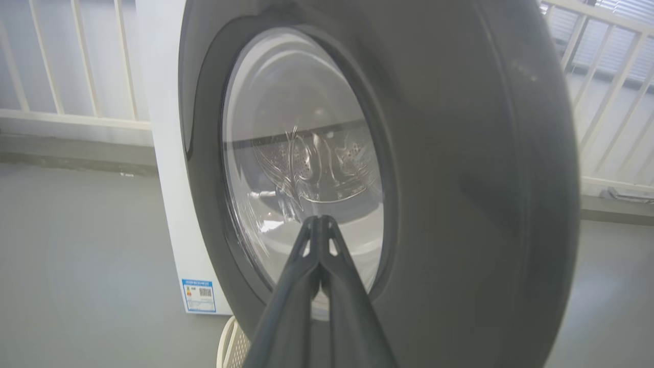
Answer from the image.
[request] Between point (152, 166) and point (67, 289), what's closest to the camera?
[reply] point (67, 289)
[request] From the camera, how far is point (114, 115), in inches?
[reply] 46.6
[request] Measure point (114, 115) to point (152, 166), straight line. Report lengths in inches.
[reply] 12.7
[request] How much distance separates the camera from point (184, 239), in inches?
[reply] 19.4
